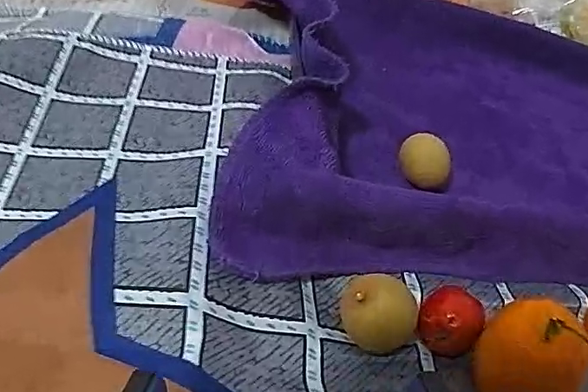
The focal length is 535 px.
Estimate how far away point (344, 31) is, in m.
0.311
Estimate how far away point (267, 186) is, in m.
0.178
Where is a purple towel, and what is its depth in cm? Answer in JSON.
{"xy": [511, 131], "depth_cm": 29.2}
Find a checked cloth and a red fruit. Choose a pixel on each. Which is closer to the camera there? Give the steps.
Checked cloth: pixel (35, 183), depth: about 20.2 cm
Red fruit: pixel (452, 320), depth: about 17.7 cm
Depths: 17.7 < 20.2
Closer to the camera: red fruit
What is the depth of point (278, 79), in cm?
27.4
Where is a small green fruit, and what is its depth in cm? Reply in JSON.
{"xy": [426, 159], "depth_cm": 22.7}
